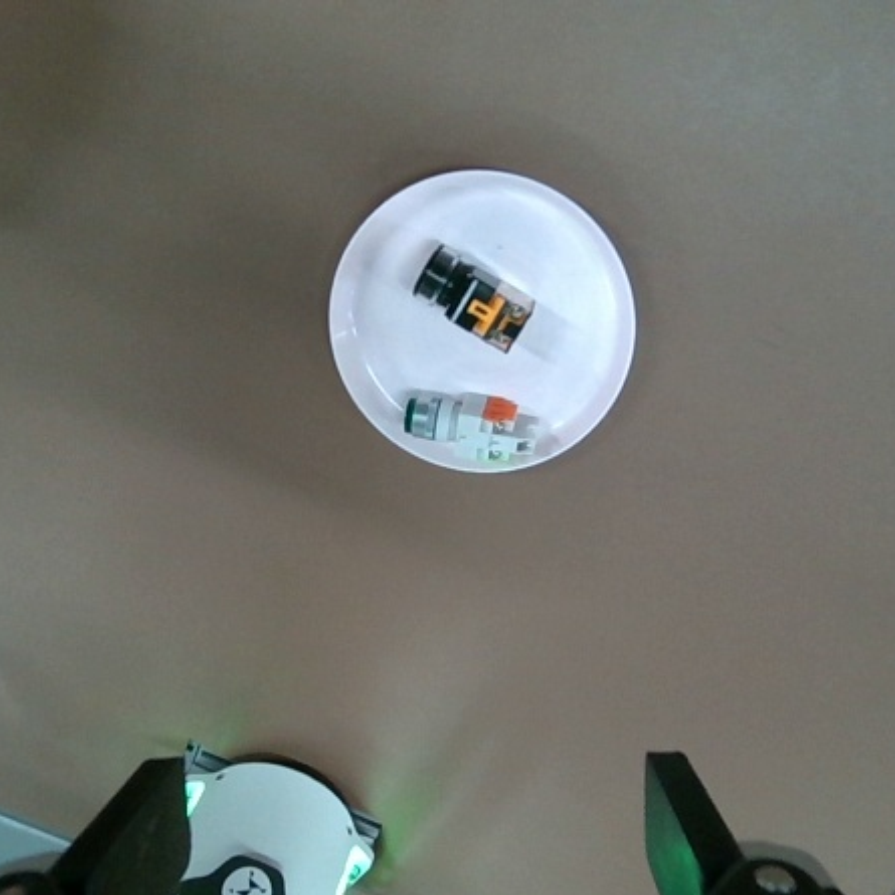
[request] How far forward, along the gripper's axis, is the white plate @ column 397, row 346 from the tips of the jaws in cm? No need to be exact. Use a full sentence.
[reply] Along the gripper's pointing direction, the white plate @ column 397, row 346 lies ahead of the fingertips by 35 cm.
[request] For the white plate @ column 397, row 346, what's the left/right correction for the gripper in cm? No need to be exact. Use a full sentence.
[reply] To line the gripper up with the white plate @ column 397, row 346, it needs to move 3 cm to the left.
[request] Looking through the gripper camera, what's the vertical distance between the gripper's aim line and the white plate @ column 397, row 346 in cm? No need to be exact. Use a full sentence.
[reply] Viewed through the wrist-mounted camera, the white plate @ column 397, row 346 is displaced vertically from the gripper's boresight by 11 cm up.
